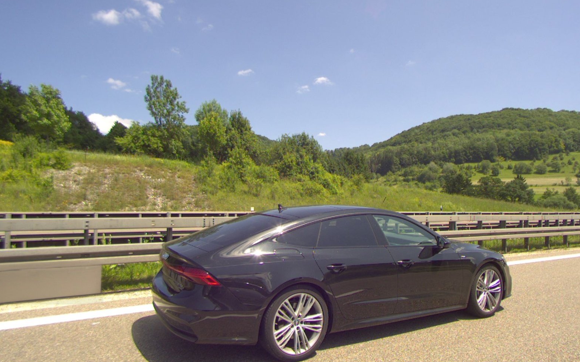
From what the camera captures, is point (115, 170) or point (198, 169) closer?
point (115, 170)

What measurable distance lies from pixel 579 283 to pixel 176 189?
94.0 ft

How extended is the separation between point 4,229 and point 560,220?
17.0 m

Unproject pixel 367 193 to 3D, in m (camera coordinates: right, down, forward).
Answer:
(8.81, 1.40, 41.53)

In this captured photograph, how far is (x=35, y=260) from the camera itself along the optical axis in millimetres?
5264

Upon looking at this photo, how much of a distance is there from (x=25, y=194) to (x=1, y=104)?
54118mm

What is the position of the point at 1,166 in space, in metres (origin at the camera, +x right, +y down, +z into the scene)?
(-21.48, -1.04, 27.49)

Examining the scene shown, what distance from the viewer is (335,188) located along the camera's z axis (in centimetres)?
3984

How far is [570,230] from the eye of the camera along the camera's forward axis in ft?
43.8

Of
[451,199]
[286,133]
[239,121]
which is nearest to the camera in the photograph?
[451,199]

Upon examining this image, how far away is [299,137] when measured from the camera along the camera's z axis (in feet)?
225

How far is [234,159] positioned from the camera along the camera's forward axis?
36.6 meters

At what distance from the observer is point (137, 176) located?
31.6 meters

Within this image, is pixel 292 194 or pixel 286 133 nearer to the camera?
pixel 292 194

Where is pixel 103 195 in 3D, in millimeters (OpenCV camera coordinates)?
(-13635, 1042, 26910)

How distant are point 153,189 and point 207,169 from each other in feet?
20.6

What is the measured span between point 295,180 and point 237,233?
3407 centimetres

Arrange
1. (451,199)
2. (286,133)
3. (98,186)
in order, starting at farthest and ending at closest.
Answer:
1. (286,133)
2. (451,199)
3. (98,186)

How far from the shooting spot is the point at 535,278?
6.96m

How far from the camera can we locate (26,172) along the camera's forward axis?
27.6 meters

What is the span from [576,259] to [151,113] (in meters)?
54.1

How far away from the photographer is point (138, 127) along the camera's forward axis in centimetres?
5205
